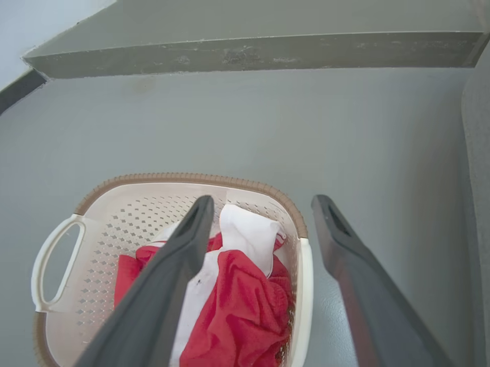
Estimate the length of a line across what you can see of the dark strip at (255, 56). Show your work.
True size: about 6.3 cm
Edge pixels: (255, 38), (256, 69)
Size in the image = sqrt((256 - 255)^2 + (69 - 38)^2) = 31 px
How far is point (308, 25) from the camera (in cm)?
45.4
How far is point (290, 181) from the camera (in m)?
0.407
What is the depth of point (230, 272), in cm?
25.6
